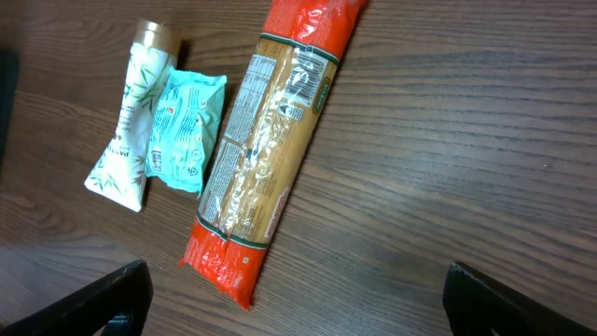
Query: hmm, the green packet... left of my hand or right?
Result: Left.
